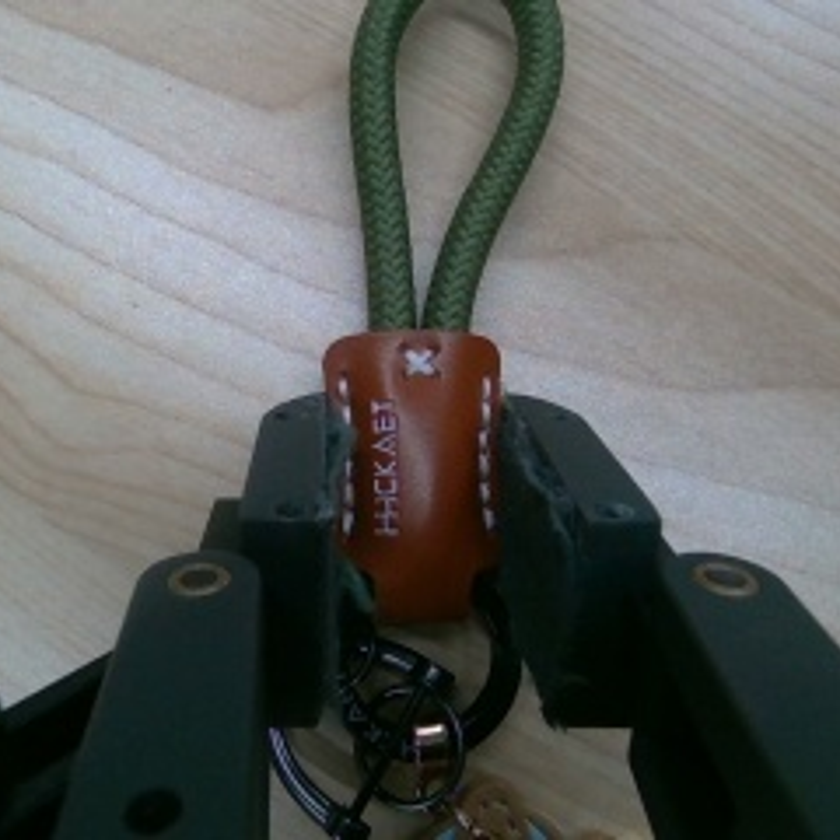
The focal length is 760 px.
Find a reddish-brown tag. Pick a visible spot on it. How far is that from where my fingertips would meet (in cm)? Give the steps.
Where the fingertips would meet: pixel (415, 463), depth ≈ 11.2 cm
Reddish-brown tag: pixel (411, 379), depth ≈ 8.8 cm
Forward = object depth − fingertip depth = 8.8 − 11.2 = -2.4 cm
Right of the fingertips ≈ -0.2 cm
Down from the fingertips ≈ -1.1 cm
Total distance = √(forward² + right² + down²) = √((-2.4)² + (-0.2)² + (-1.1)²) = 2.6 cm
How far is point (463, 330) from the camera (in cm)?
9.3
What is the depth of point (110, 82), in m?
0.12
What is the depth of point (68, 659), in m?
0.11
